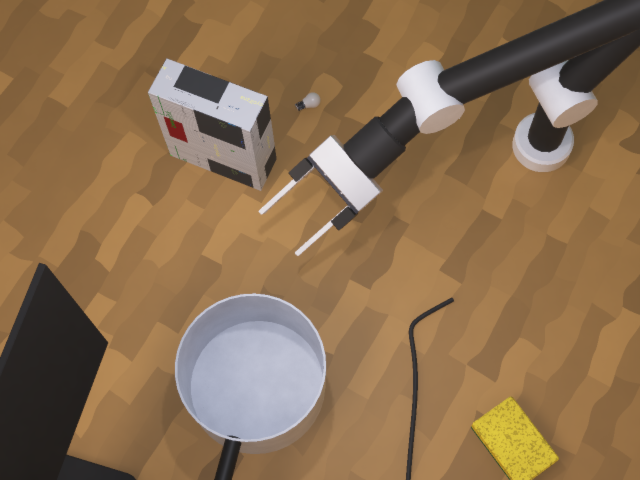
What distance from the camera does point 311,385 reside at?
4.912 feet

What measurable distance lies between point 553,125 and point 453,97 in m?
0.16

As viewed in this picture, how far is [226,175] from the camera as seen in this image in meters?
1.61

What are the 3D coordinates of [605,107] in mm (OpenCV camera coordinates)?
(444, -206, 1646)

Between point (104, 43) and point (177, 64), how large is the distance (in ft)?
0.99

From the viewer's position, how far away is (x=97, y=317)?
1.54m

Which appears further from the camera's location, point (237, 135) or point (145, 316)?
point (145, 316)

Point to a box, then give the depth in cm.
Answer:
(214, 123), 144.5 cm

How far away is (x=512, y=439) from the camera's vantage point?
4.736 ft

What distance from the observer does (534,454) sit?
4.711ft

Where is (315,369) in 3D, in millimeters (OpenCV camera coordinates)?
(-6, 184, 1505)

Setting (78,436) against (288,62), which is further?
(288,62)

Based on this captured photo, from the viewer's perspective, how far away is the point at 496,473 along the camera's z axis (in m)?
1.45

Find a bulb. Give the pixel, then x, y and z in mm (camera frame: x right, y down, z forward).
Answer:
(308, 102), at (-18, -213, 1638)

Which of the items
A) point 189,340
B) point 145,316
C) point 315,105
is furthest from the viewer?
point 315,105

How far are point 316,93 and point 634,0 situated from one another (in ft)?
1.72

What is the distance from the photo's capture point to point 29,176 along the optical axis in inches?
64.03

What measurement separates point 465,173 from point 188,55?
481 millimetres

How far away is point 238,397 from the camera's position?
149.3cm
